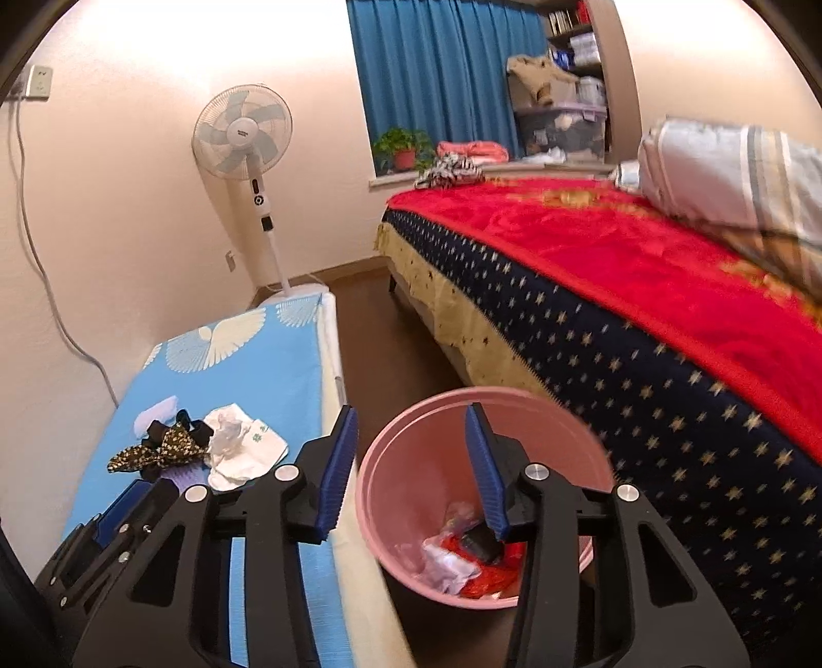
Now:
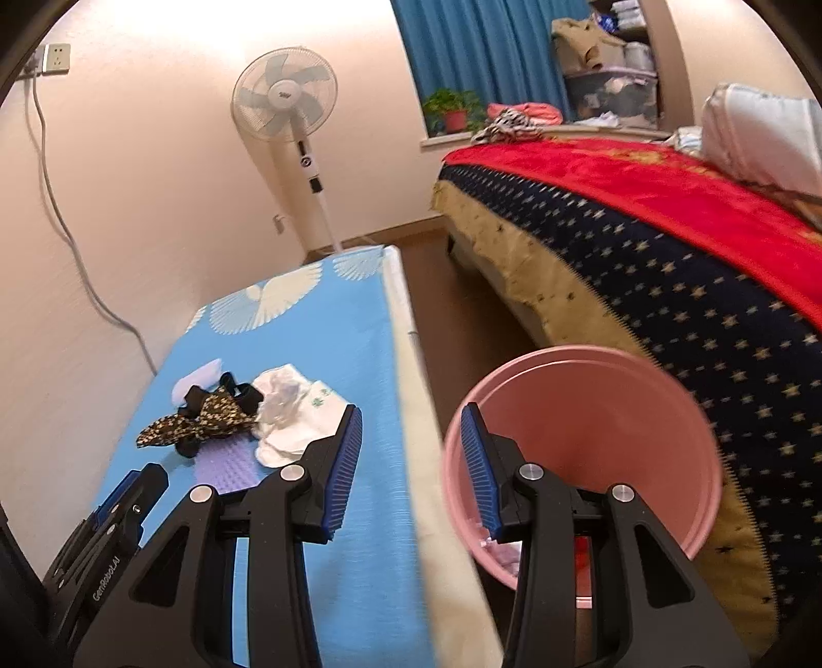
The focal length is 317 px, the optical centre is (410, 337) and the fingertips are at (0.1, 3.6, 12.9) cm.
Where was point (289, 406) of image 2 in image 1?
[234, 441]
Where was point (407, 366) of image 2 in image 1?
[331, 408]
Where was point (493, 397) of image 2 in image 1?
[404, 434]
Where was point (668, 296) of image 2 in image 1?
[562, 343]
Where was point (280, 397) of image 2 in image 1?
[226, 433]
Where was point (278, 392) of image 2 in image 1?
[224, 429]
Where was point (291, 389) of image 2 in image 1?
[234, 426]
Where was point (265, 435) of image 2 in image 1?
[215, 464]
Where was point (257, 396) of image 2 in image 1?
[208, 431]
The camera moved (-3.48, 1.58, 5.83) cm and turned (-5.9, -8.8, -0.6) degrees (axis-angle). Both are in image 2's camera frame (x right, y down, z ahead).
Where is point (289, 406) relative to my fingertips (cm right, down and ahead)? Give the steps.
In image 1: (234, 441)
Lens distortion: too large to triangulate
Depth ≈ 26.4 cm
Right of the camera ≈ -10.8 cm
Down from the camera ≈ 6.2 cm
From the fingertips = (right, down, depth) - fingertips = (-10.8, 6.2, 26.4) - (0.1, 3.6, 12.9) = (-10.9, 2.6, 13.5) cm
Between the fingers? no
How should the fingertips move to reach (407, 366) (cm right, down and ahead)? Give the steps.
In image 1: (331, 408)
Lens distortion: too large to triangulate
Depth ≈ 31.9 cm
Right of the camera = (x - centre x) × depth / focal length = (407 - 410) × 31.9 / 317 = -0.3 cm
Down from the camera = (y - centre y) × depth / focal length = (366 - 337) × 31.9 / 317 = 2.9 cm
From the fingertips = (right, down, depth) - fingertips = (-0.3, 2.9, 31.9) - (0.1, 3.6, 12.9) = (-0.4, -0.7, 19.0) cm
Between the fingers? no
